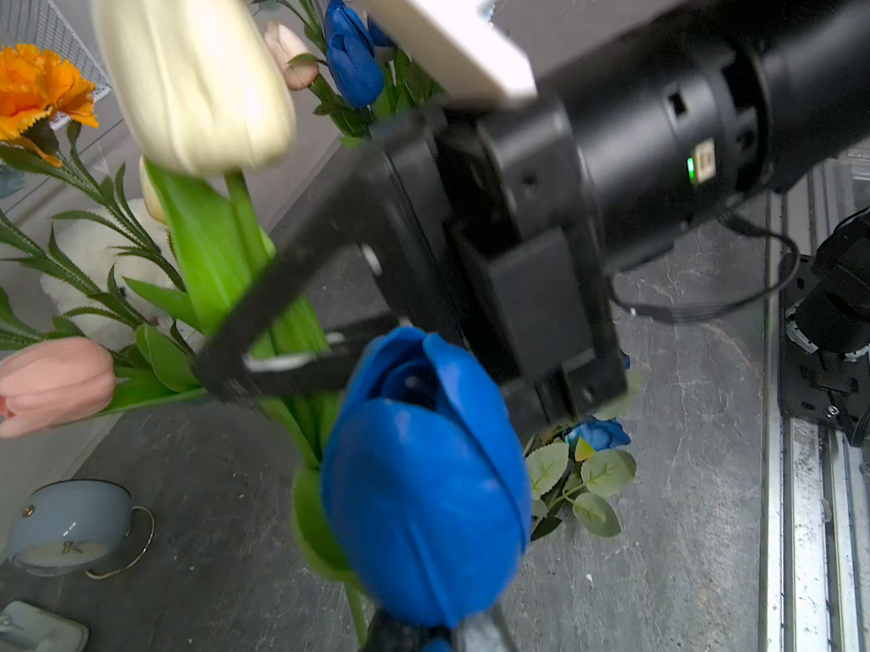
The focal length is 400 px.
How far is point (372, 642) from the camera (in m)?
0.061
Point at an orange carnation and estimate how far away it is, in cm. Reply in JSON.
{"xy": [28, 87], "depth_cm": 20.4}
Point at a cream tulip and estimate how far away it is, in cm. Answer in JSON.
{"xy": [194, 72], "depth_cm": 8.0}
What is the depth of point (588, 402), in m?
0.085
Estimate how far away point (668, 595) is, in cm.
33.4
